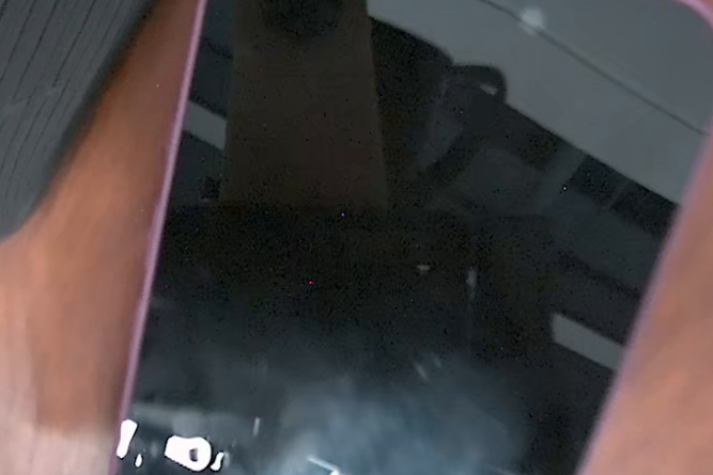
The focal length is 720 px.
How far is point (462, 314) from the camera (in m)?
0.11
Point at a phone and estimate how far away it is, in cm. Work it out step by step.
Location: (446, 108)
Edge pixels: (140, 331), (595, 422)
Size in the image = √((595 − 140)² + (422 − 331)²) = 464 px
Actual size ≈ 7.3 cm
Depth = focal length × actual size / size in the image = 720 × 7.3 / 464 = 11.3 cm
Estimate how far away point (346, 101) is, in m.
0.10
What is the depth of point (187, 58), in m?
0.11
